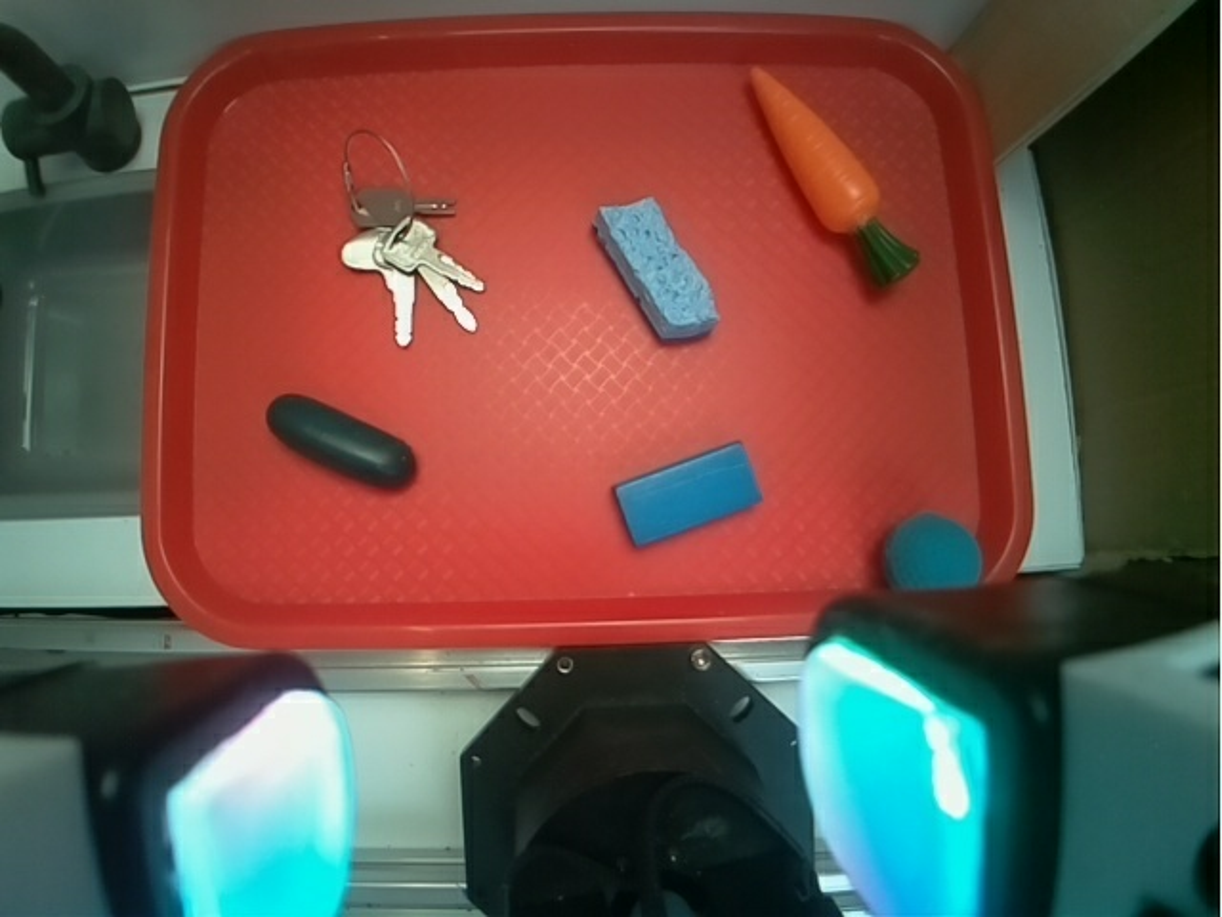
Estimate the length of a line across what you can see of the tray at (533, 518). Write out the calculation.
Actual size ≈ 41.1 cm
Edge pixels: (148, 339), (1013, 322)
Size in pixels = √((1013 − 148)² + (339 − 322)²) = 865 px
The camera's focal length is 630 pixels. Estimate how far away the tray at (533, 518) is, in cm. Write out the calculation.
Depth = focal length × actual size ÷ size in pixels = 630 × 41.1 ÷ 865 = 29.9 cm
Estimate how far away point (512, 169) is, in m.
0.304
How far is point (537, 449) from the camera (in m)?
0.294
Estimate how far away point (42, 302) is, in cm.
30.4
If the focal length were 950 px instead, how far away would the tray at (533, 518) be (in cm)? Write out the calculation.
Depth = focal length × actual size ÷ size in pixels = 950 × 41.1 ÷ 865 = 45.1 cm
